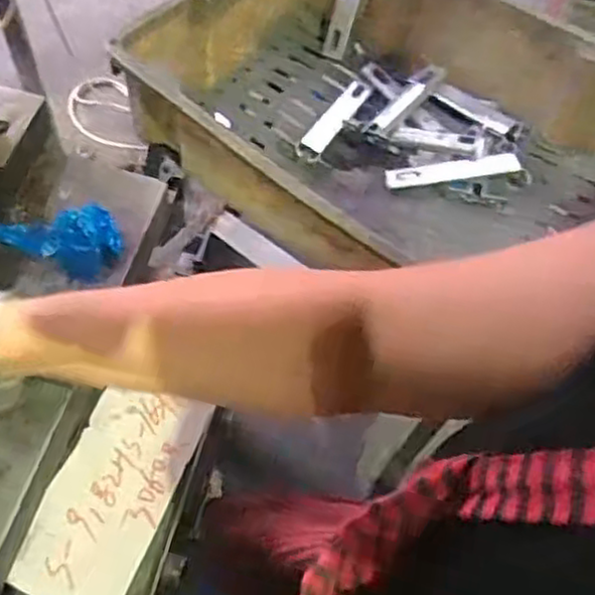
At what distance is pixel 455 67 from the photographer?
91.3 centimetres

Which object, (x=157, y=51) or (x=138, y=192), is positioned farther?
(x=157, y=51)

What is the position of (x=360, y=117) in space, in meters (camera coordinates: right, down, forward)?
(0.081, -0.236, 0.913)

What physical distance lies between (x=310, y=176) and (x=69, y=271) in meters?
0.37

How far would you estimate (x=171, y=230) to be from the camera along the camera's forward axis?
1.50m

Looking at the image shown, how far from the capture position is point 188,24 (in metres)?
0.80

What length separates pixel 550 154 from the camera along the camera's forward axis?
0.88m

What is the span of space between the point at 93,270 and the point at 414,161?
1.498ft

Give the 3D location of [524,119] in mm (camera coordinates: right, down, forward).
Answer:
(281, -225, 895)

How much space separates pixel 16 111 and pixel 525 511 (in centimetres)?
52.9

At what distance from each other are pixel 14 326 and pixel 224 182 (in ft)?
1.58

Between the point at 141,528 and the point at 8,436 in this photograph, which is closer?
the point at 8,436

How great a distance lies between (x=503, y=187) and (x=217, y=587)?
1.922 feet

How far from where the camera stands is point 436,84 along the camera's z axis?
924 millimetres

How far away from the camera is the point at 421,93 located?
919mm

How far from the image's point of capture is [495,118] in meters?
0.90

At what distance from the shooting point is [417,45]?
3.001 ft

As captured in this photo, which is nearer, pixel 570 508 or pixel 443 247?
pixel 570 508

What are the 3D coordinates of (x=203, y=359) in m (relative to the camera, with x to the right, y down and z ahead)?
(-0.048, 0.031, 0.360)

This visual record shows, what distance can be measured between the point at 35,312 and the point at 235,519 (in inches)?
22.70

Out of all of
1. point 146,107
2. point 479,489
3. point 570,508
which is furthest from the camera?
point 146,107

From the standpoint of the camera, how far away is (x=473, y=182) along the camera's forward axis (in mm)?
865

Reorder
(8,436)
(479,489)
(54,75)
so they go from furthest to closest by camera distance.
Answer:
(54,75)
(8,436)
(479,489)
